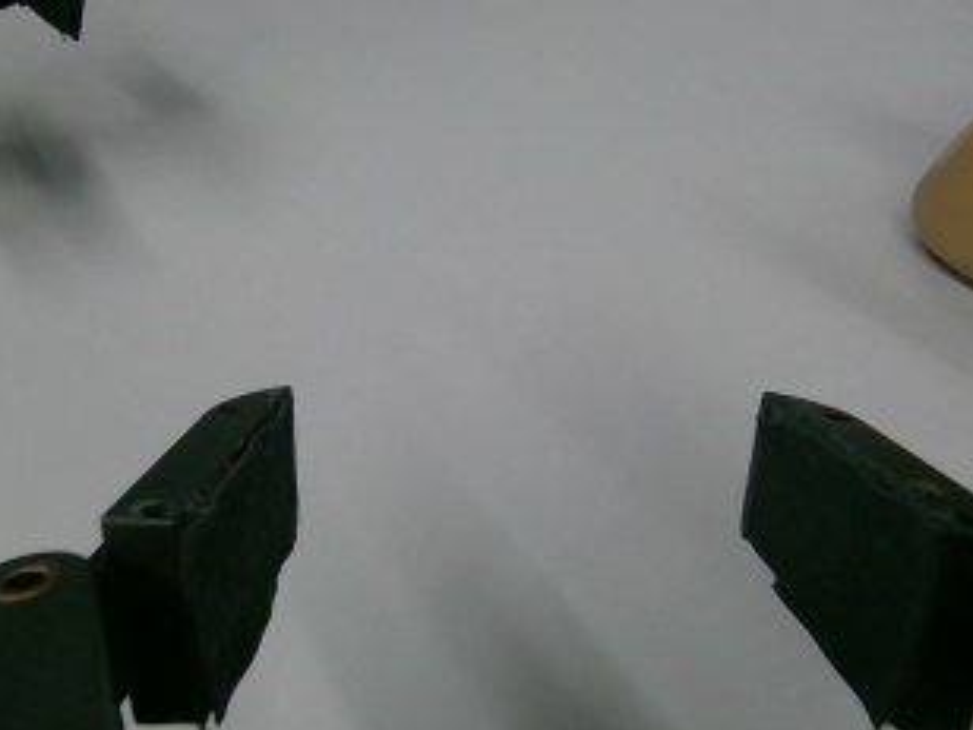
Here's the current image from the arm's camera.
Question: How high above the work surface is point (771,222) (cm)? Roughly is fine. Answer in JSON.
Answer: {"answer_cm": 0}

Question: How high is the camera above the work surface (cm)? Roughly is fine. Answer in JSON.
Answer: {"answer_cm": 15}

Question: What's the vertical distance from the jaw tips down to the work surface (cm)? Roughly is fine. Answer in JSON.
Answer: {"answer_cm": 6}

